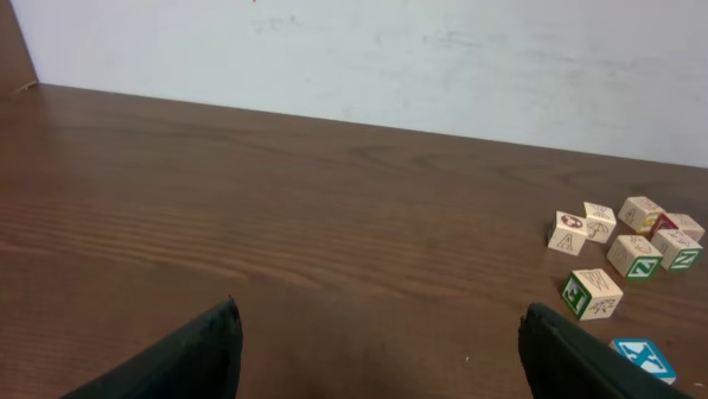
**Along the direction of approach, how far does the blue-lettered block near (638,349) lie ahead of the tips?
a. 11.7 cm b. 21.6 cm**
a

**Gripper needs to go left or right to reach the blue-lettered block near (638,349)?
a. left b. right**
b

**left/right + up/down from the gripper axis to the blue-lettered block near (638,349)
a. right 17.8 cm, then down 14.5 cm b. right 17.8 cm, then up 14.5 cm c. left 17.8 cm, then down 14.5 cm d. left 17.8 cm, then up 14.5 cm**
a

